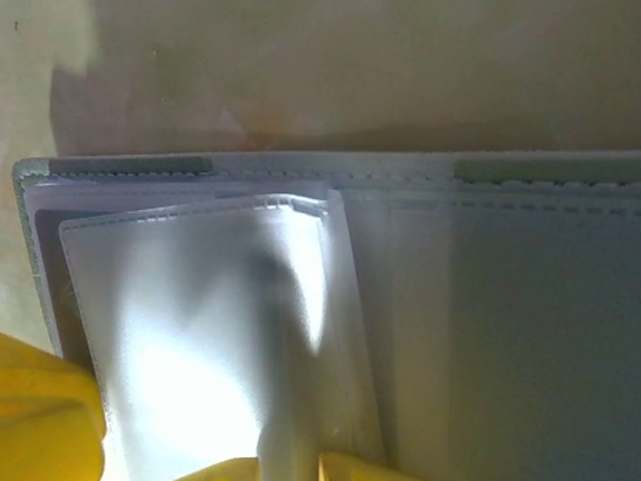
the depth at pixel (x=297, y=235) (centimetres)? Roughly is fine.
8
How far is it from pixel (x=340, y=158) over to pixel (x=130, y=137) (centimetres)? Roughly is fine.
5
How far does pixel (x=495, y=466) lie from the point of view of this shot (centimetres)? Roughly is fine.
7
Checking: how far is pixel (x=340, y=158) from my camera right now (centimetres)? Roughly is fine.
8
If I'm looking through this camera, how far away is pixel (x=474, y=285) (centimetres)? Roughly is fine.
7
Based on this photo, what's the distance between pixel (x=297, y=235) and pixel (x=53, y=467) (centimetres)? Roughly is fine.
6
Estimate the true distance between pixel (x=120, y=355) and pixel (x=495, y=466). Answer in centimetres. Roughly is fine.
7
